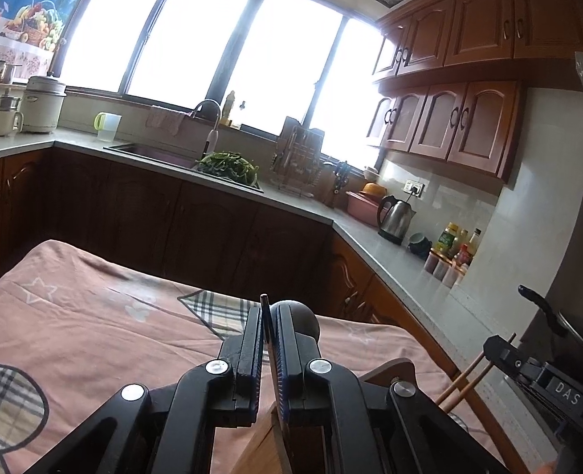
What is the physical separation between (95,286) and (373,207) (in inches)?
57.78

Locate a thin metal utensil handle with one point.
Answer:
(264, 308)

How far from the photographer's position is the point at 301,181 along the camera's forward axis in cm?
158.1

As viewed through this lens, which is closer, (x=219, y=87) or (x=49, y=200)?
(x=49, y=200)

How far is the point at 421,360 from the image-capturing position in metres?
0.486

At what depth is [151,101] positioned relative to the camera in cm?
151.7

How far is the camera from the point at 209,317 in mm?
394

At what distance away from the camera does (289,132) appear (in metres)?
1.517

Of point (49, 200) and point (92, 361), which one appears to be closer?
point (92, 361)

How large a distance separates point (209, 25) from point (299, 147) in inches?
45.15

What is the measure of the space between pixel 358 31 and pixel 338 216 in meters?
1.513

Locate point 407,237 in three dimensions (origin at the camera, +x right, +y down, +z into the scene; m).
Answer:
(0.651, 0.000, 1.449)

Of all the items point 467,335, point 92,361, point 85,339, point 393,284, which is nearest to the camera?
point 92,361

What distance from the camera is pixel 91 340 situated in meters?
0.246

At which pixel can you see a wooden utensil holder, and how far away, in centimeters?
[257, 455], 13.4 centimeters

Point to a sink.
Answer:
[154,154]

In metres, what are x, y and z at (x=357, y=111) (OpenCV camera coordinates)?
(0.513, -0.939, 1.878)

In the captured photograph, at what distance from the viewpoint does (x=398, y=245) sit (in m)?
1.390

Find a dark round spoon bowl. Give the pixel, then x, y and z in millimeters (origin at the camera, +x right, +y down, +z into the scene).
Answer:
(301, 319), at (6, 47, 153)

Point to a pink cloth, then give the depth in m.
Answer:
[56, 317], 0.241 m

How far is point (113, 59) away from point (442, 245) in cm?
237.8

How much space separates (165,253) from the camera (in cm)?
118.4
